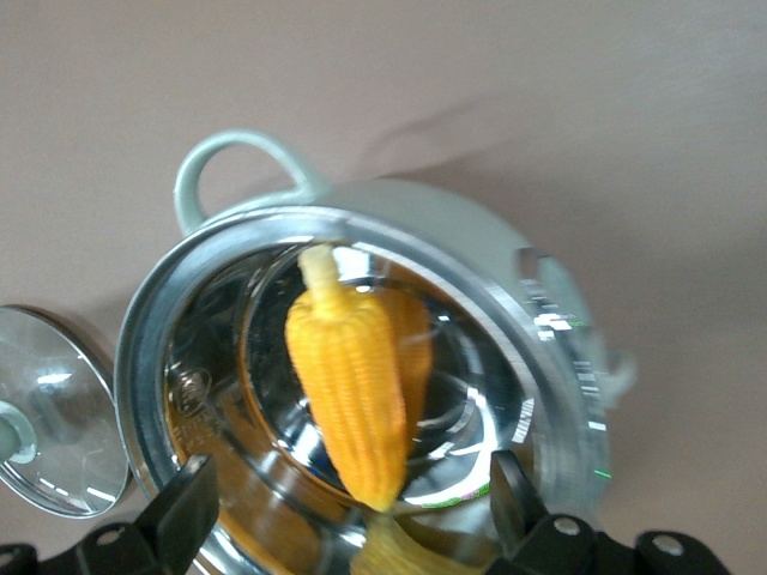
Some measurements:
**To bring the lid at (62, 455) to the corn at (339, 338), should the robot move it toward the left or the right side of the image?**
Right

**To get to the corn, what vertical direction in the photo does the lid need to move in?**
Up

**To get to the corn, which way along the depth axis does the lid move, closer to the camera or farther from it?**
Closer

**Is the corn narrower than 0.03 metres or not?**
No

